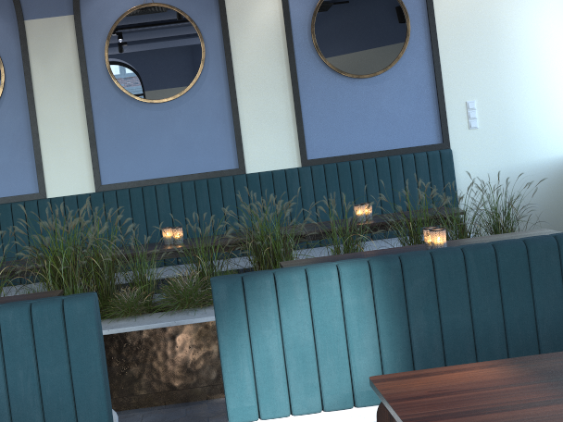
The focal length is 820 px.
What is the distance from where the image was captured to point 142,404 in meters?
4.63

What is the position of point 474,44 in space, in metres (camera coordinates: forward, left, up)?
(7.19, -1.67, 1.44)

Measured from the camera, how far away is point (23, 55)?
22.2 feet

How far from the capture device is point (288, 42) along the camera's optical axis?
6.99m

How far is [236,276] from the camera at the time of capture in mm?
2854

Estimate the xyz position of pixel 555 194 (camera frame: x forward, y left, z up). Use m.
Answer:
(7.36, -2.37, 0.15)

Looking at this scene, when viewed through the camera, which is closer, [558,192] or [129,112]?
[129,112]

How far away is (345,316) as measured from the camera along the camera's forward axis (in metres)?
2.87

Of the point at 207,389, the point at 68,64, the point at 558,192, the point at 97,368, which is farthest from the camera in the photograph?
the point at 558,192

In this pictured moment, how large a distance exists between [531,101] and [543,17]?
0.74 meters

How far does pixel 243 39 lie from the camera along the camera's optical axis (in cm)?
698

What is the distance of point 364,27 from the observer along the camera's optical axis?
23.2 feet

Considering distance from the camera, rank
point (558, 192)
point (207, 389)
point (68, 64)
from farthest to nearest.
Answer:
point (558, 192) → point (68, 64) → point (207, 389)

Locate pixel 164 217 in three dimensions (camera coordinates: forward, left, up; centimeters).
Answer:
(693, 99, -5)

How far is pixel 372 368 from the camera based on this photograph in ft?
9.48

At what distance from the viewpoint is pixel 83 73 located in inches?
269

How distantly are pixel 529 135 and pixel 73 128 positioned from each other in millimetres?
3940

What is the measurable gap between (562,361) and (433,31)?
535 centimetres

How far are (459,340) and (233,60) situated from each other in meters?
4.53

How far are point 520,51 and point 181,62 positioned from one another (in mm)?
2939

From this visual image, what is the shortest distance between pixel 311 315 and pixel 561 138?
5130 millimetres

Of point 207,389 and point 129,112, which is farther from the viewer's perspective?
point 129,112
